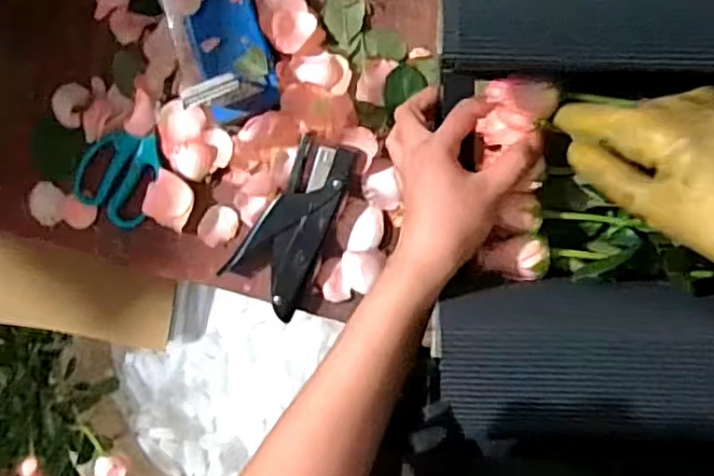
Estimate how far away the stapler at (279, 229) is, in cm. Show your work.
Opposite edges: (357, 152), (270, 291)
Real span ≈ 13.7 cm
Span in pixels = √((357 − 270)² + (291 − 152)²) = 164 px
Focal length ≈ 670 px
Distance from the camera = focal length × real span / span in pixels = 670 × 13.7 / 164 = 56.0 cm
